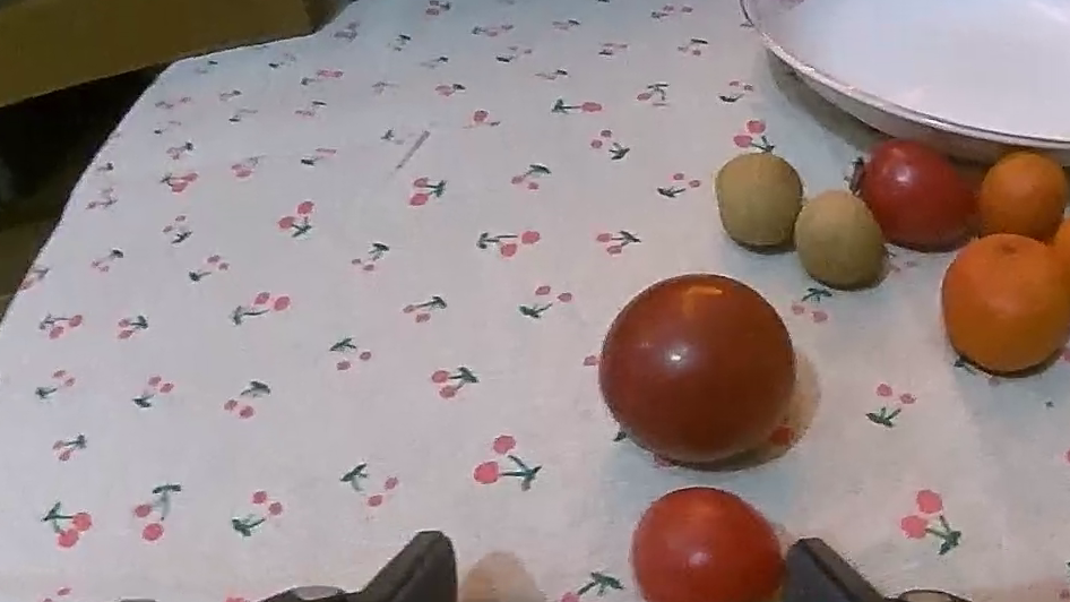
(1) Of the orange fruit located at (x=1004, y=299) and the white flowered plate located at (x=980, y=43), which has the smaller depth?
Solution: the orange fruit
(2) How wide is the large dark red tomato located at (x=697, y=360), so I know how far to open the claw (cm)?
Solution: 4.2 cm
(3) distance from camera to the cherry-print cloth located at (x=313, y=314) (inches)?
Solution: 9.2 in
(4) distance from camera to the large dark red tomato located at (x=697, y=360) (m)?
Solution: 0.171 m
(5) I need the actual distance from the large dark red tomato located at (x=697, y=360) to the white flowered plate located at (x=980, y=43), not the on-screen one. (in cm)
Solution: 22.5 cm
